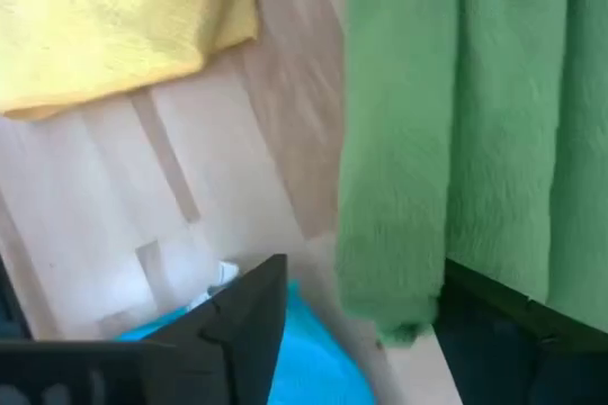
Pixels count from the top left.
(1) Taking x to grow rightward, would the offset dx = x_centre - x_object for the green cloth at x=511, y=172 be positive or negative?
Solution: Negative
(2) Would turning the camera to the right make the yellow towel at x=76, y=51 drift toward the edge of the frame?
Solution: Yes
(3) Sweeping sideways from the photo's centre, which direction gets you to the yellow towel at x=76, y=51 before you hit the edge, left or right?
Solution: Left
(4) To centre the green cloth at x=511, y=172 in the frame, would a right or left pan of the camera help?
Solution: Right
